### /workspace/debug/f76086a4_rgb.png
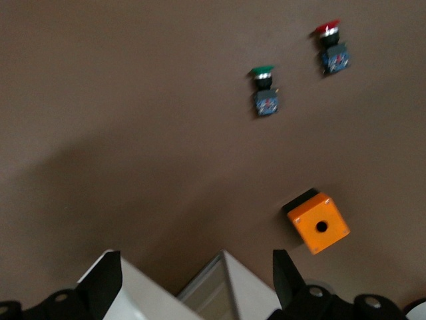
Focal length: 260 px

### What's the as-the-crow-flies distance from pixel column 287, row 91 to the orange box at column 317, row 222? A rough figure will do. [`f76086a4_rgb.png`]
roughly 233 mm

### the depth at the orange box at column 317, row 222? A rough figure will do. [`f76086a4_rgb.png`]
roughly 438 mm

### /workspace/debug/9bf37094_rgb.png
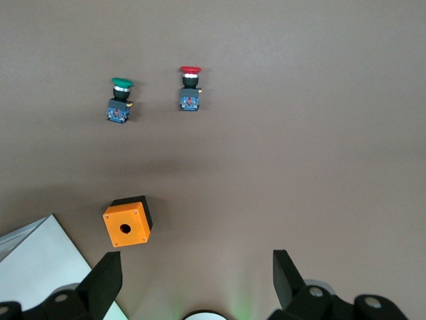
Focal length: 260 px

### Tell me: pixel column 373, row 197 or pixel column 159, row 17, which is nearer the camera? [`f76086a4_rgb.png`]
pixel column 159, row 17

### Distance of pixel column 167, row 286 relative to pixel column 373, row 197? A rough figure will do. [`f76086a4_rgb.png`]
roughly 446 mm

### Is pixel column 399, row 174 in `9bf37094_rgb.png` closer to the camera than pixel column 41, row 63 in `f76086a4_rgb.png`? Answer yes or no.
no

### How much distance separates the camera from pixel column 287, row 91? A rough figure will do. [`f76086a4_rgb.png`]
roughly 455 mm

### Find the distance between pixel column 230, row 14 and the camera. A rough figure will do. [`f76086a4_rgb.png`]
roughly 426 mm

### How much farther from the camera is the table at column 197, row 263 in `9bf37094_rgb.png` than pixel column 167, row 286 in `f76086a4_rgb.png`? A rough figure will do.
112 mm

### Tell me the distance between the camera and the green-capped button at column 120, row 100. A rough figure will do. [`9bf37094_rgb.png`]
roughly 480 mm

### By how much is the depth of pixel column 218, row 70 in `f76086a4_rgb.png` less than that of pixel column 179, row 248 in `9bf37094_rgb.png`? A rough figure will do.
171 mm

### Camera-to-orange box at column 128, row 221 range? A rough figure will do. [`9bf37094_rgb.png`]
roughly 514 mm

